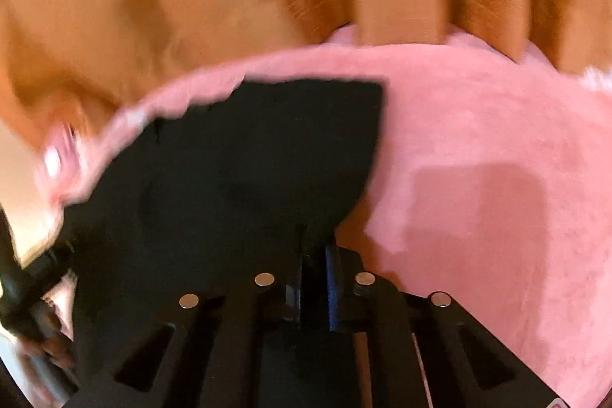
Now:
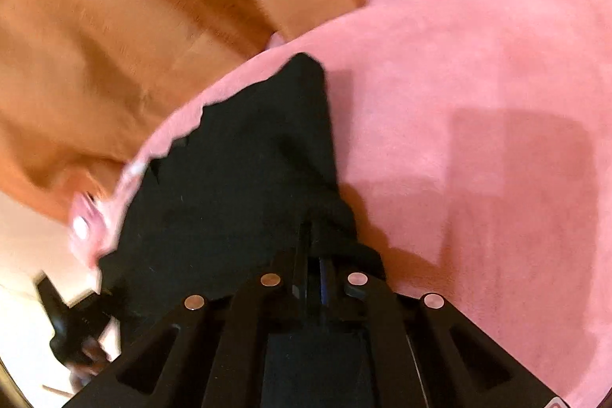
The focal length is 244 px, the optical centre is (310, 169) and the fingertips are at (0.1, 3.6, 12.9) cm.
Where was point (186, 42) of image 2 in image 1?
[253, 1]
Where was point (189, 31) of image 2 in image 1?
out of view
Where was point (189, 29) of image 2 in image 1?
out of view
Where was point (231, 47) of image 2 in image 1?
[297, 25]
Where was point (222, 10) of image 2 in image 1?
out of view
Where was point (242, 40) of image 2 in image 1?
[310, 22]
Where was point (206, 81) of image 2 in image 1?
[253, 51]
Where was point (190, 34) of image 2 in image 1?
out of view
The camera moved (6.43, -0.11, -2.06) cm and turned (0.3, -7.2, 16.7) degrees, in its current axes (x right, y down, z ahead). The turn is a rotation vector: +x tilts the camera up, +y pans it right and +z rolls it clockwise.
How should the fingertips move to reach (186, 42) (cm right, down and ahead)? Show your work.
Same point in image 1: (253, 1)
Lens distortion: too large to triangulate
Depth by eye ≈ 22.7 cm
Right of the camera ≈ -14.3 cm
Down from the camera ≈ -14.7 cm
From the fingertips = (right, down, depth) − fingertips = (-14.3, -14.7, 22.7) − (0.1, 3.6, 12.9) = (-14.4, -18.3, 9.8) cm
If I closed now, would that point be between the fingertips? no
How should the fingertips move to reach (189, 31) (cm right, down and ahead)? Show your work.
Same point in image 1: out of view, so can't triangulate
Depth by eye ≈ 22.0 cm
Right of the camera ≈ -13.8 cm
Down from the camera ≈ -15.8 cm
From the fingertips = (right, down, depth) − fingertips = (-13.8, -15.8, 22.0) − (0.1, 3.6, 12.9) = (-13.9, -19.4, 9.1) cm
If I closed now, would that point be between the fingertips? no
